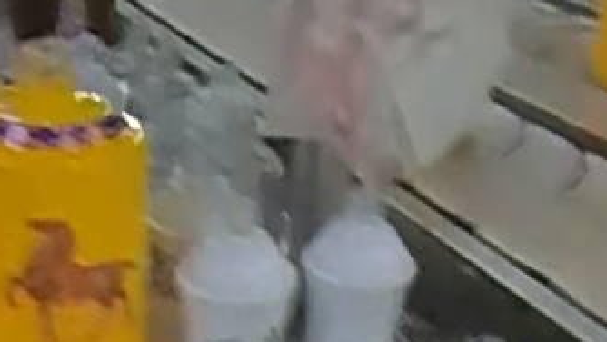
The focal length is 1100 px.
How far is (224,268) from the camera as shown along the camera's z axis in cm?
53.2

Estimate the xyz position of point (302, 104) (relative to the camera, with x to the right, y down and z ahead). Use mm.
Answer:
(0, -31, 522)

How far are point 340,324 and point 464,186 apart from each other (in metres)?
0.25

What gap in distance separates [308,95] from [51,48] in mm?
117

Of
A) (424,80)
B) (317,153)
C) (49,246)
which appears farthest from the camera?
(317,153)

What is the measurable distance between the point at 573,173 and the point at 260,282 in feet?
1.16

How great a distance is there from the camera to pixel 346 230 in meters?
0.54

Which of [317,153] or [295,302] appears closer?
[295,302]

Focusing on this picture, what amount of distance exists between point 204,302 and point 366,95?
4.88 inches

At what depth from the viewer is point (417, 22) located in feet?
1.69

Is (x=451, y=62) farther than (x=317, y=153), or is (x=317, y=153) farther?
(x=317, y=153)

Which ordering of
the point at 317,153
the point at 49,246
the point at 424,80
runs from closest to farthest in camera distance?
1. the point at 49,246
2. the point at 424,80
3. the point at 317,153

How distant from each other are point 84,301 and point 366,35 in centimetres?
17.3

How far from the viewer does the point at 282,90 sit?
0.52 meters

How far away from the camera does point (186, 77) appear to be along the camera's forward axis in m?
0.74

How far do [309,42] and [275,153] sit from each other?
142 millimetres

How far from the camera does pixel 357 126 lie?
0.53 metres

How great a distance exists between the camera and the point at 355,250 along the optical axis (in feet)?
1.74

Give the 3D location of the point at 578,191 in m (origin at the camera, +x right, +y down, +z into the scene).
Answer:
(0.203, 0.015, 0.796)

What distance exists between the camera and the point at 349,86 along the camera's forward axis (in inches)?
19.92

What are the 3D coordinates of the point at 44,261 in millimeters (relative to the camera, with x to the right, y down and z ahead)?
(-111, 39, 488)

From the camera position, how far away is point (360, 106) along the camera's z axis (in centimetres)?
52.4
